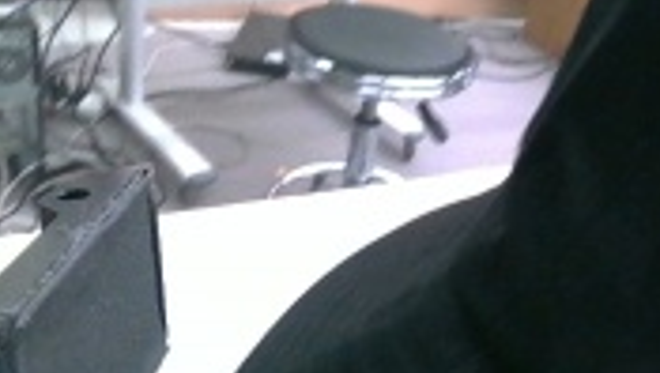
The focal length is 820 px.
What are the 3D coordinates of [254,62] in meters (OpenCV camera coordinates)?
(-0.211, -0.356, 2.352)

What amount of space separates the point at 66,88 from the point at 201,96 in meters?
0.340

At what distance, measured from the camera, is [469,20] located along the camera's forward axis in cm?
304.0

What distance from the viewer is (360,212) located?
548 mm

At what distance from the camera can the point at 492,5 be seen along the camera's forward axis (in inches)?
119.88

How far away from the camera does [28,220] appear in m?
1.570

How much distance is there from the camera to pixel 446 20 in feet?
9.825

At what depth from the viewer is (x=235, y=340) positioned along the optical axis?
1.384 feet

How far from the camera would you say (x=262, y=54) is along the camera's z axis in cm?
236.7

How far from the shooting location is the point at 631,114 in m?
0.160

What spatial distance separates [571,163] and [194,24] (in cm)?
255.4

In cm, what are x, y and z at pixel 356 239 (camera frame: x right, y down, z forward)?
(1.8, 3.3, 51.9)

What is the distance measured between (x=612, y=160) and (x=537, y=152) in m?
0.020

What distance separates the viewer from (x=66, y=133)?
6.247 ft

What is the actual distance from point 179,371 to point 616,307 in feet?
0.911

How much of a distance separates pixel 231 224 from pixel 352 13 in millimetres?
961

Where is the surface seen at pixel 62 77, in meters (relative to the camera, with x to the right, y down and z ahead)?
(-0.673, -0.277, 2.105)
